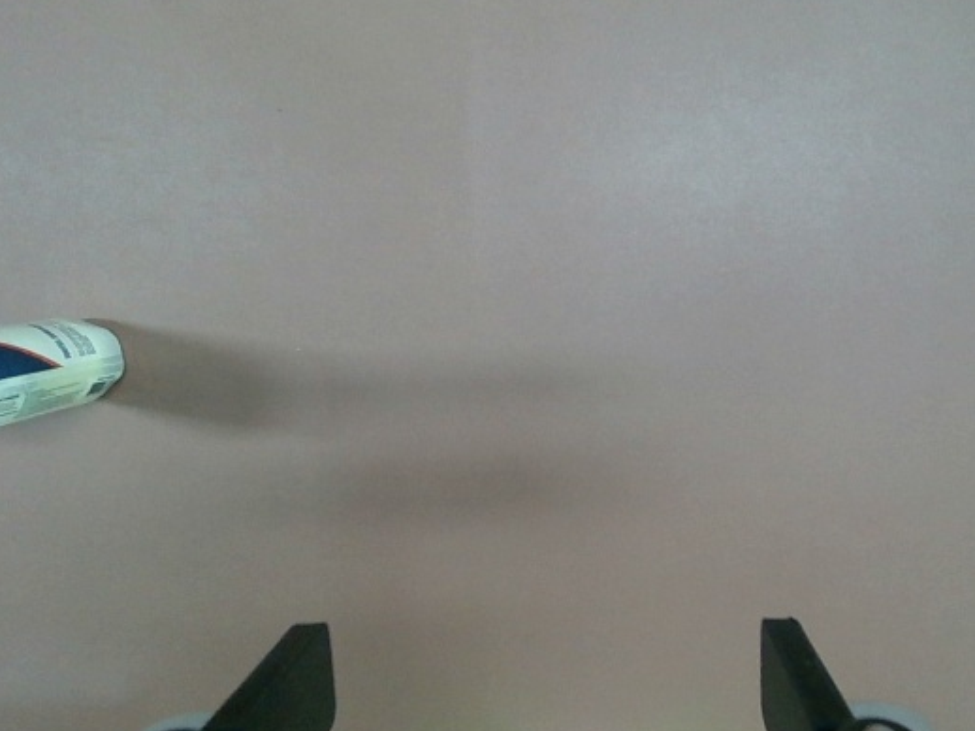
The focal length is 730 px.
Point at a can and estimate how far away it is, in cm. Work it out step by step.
Position in the image: (57, 364)
Endpoints: (47, 321), (58, 409)
Apparent size = sqrt((58 - 47)^2 + (409 - 321)^2) = 89 px
Physical size: about 7.3 cm
Distance from the camera = focal length * physical size / apparent size = 730 * 7.3 / 89 = 59.9 cm
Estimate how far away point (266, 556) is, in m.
0.67
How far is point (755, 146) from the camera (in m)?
0.60
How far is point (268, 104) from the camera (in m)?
0.60
